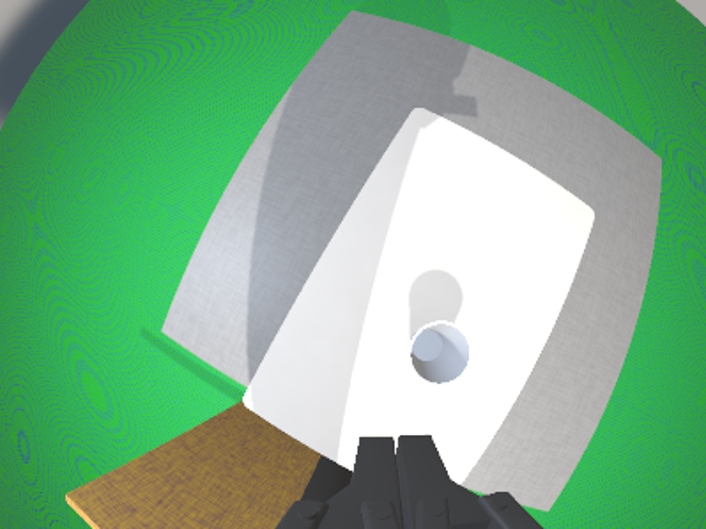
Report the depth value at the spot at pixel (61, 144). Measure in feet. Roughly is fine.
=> The camera sees the spot at pixel (61, 144) at a depth of 5 feet.
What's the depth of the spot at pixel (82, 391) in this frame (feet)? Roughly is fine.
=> Relative to the camera, the spot at pixel (82, 391) sits at a depth of 4 feet.
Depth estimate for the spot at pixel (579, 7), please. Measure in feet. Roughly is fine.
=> The spot at pixel (579, 7) sits 5 feet from the camera.
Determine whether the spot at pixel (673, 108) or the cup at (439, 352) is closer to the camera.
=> Comparing the spot at pixel (673, 108) with the cup at (439, 352), the nearer to the camera is the cup at (439, 352).
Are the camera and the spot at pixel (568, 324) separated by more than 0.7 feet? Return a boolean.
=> true
